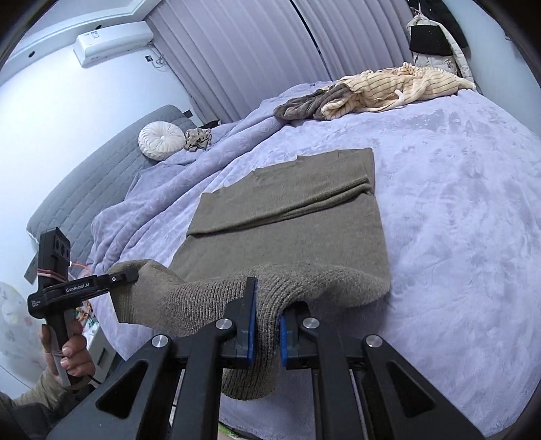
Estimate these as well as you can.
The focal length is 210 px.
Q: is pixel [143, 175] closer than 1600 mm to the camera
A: Yes
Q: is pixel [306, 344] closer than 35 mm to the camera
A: No
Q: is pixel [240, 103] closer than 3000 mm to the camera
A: Yes
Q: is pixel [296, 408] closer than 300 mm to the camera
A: Yes
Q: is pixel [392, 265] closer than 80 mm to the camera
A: No
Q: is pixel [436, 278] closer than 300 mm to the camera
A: Yes
